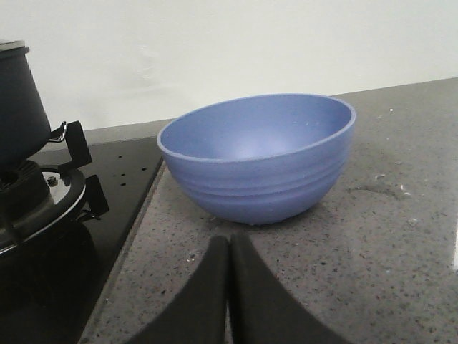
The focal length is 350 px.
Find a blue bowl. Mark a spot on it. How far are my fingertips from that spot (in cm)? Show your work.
Where the fingertips would meet: pixel (233, 259), depth ≈ 11.7 cm
Blue bowl: pixel (255, 159), depth ≈ 20.8 cm
Forward = object depth - fingertip depth = 20.8 - 11.7 = 9.1 cm
Right of the fingertips ≈ 1.3 cm
Down from the fingertips ≈ -3.5 cm
Distance = √(forward² + right² + down²) = √(9.1² + 1.3² + (-3.5)²) = 9.8 cm
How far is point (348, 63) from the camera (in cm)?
56.9
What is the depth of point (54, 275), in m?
0.243
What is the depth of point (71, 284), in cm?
23.2
